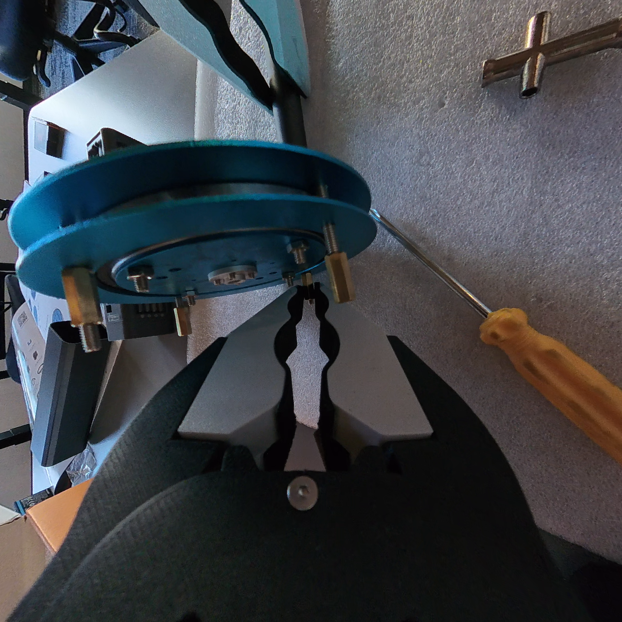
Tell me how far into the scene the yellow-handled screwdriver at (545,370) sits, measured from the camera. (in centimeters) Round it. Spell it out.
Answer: nine centimetres
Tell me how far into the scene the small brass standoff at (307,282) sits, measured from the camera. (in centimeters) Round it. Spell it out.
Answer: thirteen centimetres
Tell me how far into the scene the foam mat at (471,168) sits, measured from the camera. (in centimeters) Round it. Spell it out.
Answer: eleven centimetres
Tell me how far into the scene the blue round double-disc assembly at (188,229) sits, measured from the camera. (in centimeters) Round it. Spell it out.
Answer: six centimetres
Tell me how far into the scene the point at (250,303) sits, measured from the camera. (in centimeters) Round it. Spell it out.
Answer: nineteen centimetres
